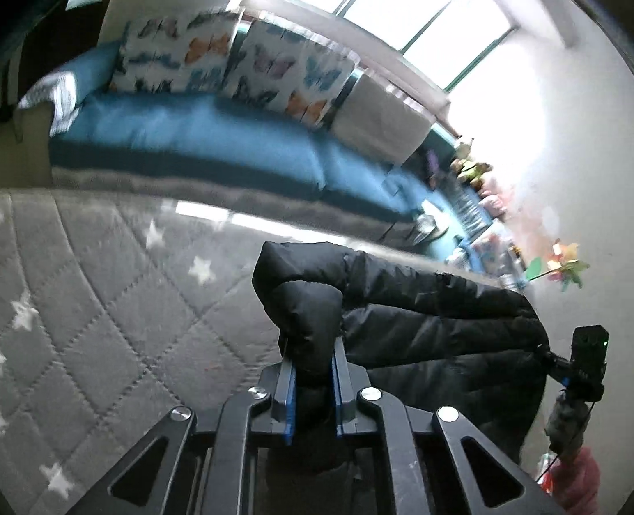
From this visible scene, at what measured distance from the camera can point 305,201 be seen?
3.393 feet

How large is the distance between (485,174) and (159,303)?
2.21 meters

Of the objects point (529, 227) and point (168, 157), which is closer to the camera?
point (168, 157)

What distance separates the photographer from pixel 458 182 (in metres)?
1.70

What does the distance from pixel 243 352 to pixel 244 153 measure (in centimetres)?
88.4

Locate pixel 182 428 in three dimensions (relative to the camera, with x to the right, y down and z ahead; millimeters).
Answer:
(-39, 48, 52)

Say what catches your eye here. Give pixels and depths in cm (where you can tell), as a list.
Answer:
- grey starred quilt (111,289): 15.0 cm
- black jacket (419,322)

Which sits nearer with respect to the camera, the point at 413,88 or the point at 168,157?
the point at 168,157

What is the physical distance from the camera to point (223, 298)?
19.9 cm

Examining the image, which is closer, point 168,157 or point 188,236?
point 188,236

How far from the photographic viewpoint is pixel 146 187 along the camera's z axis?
0.76 meters

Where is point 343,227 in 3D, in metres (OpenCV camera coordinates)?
(0.125, -0.142, 1.191)

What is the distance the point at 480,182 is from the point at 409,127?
77.4 cm

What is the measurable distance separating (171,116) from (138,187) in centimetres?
33.8

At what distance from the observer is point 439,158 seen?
1631 mm

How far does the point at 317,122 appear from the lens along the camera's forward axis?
1.27m

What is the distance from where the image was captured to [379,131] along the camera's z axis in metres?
1.35

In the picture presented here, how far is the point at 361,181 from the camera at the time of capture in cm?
120.6
